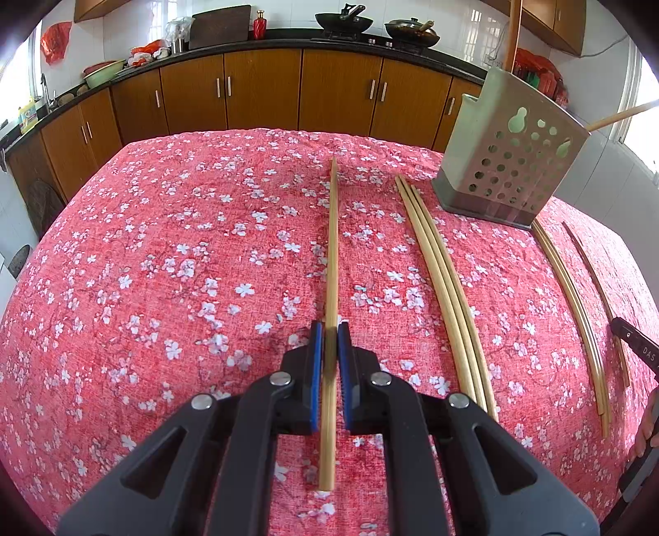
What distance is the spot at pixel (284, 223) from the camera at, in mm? 173
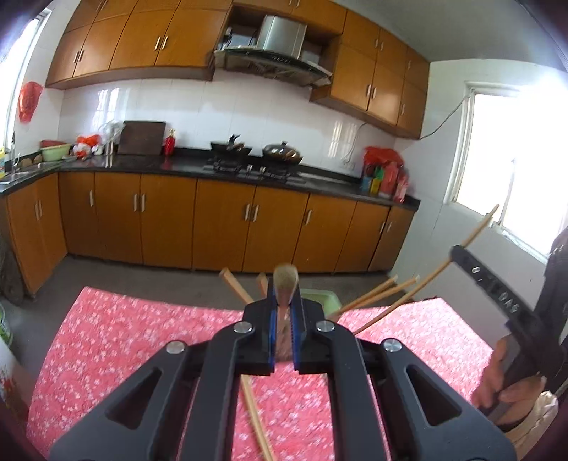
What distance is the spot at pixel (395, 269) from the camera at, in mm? 1989
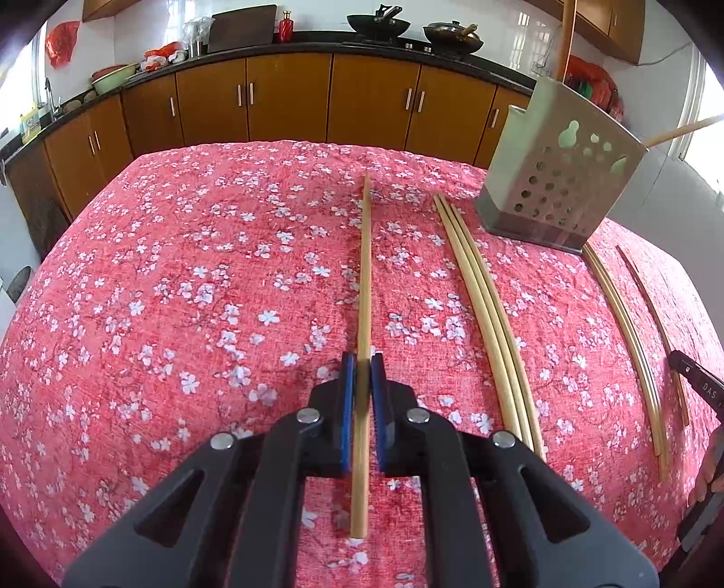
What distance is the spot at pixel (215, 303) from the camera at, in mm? 136
